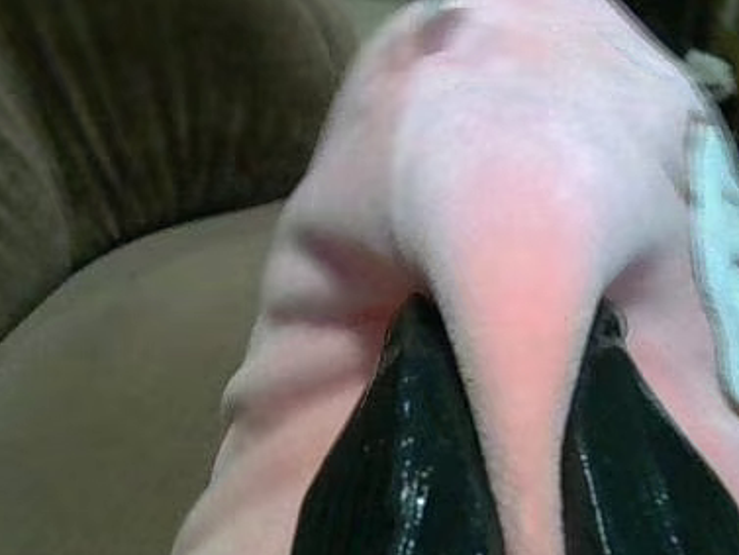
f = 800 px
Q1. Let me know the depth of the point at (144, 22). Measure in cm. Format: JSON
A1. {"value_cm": 68.6}

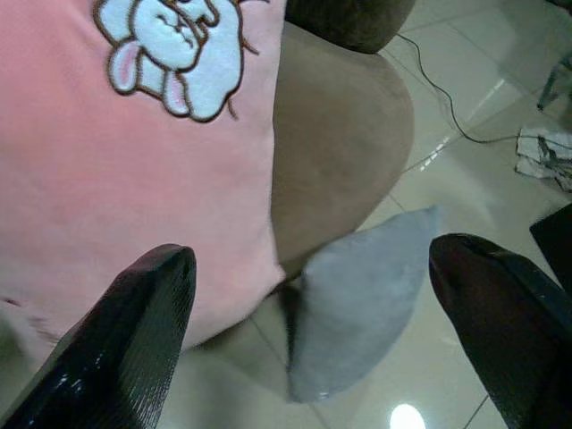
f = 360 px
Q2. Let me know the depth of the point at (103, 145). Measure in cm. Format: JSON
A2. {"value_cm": 18.8}

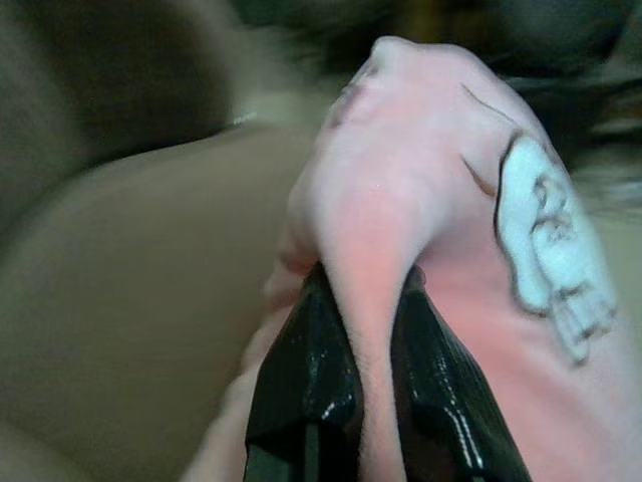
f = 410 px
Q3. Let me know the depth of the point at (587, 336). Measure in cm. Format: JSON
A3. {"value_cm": 13.4}

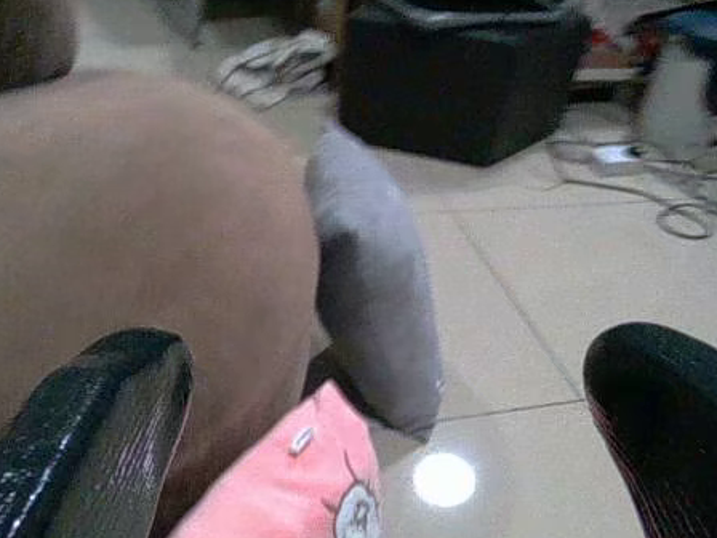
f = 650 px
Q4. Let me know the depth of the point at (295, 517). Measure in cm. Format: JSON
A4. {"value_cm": 45.2}

